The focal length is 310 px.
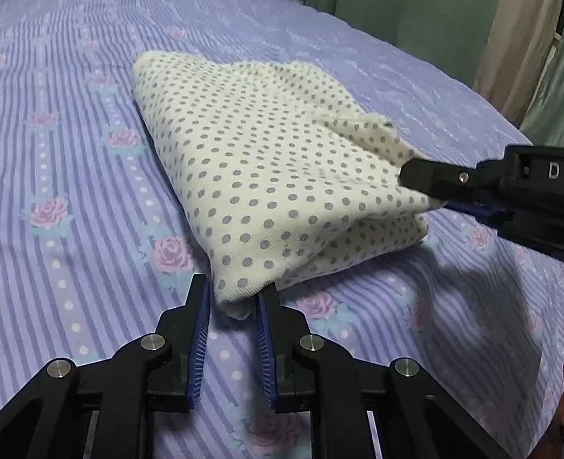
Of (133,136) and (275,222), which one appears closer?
(275,222)

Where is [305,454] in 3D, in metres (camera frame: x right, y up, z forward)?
(0.013, -0.090, 0.102)

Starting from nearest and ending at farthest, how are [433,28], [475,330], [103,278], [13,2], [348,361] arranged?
[348,361] < [103,278] < [475,330] < [13,2] < [433,28]

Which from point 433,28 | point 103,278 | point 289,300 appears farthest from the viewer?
point 433,28

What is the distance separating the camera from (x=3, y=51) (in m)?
0.182

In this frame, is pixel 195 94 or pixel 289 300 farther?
pixel 195 94

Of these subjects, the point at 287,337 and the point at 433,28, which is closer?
the point at 287,337

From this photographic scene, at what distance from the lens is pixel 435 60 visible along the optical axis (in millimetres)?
1223

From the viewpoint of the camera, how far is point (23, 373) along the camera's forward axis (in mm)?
74

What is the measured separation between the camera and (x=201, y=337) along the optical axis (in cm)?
8.7

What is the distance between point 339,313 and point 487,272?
0.450ft

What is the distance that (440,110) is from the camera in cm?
36.7

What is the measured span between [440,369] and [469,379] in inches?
0.99

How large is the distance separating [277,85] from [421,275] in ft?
0.569

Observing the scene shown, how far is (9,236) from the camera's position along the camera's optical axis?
0.333 feet

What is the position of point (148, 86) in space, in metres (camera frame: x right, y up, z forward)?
(-0.083, 0.091, 0.170)

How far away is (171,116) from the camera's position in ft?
0.482

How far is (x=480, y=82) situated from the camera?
3.619ft

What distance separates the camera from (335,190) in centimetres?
12.0

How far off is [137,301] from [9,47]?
1.049 feet

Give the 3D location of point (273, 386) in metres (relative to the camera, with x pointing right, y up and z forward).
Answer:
(-0.001, -0.039, 0.070)

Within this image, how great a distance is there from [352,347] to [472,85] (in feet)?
5.029

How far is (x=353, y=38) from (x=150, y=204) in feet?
1.829
